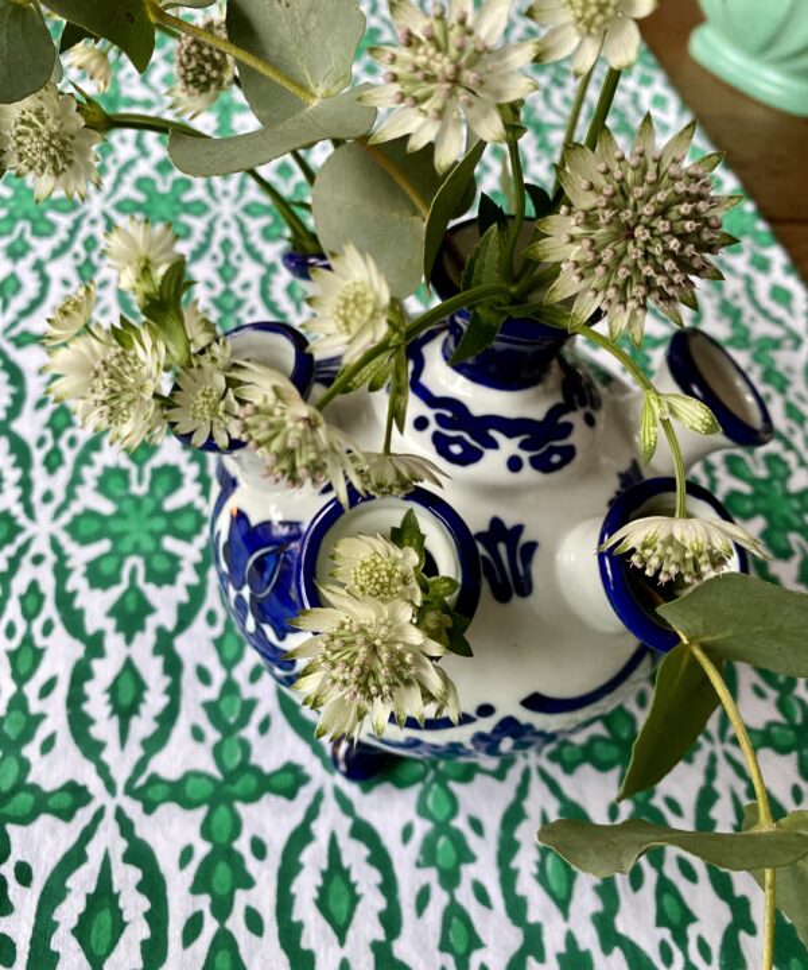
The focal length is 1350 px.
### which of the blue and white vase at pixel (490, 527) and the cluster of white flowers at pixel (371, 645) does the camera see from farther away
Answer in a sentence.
Ranking the blue and white vase at pixel (490, 527) and the cluster of white flowers at pixel (371, 645) by depth, the farther comes out as the blue and white vase.

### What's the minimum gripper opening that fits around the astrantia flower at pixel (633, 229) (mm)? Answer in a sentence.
In reality, the astrantia flower at pixel (633, 229) is 40 millimeters wide.

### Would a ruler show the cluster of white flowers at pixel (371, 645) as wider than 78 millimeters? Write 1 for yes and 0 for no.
0

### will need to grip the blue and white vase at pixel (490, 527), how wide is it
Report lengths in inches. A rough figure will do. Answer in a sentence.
Side to side, the width of the blue and white vase at pixel (490, 527) is about 7 inches.

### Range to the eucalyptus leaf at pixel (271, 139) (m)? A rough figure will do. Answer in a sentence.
From the viewpoint of this photo, the eucalyptus leaf at pixel (271, 139) is 0.30 meters away.

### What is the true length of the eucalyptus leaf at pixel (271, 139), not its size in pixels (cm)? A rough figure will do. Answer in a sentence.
The longest measurement of the eucalyptus leaf at pixel (271, 139) is around 5 centimeters.

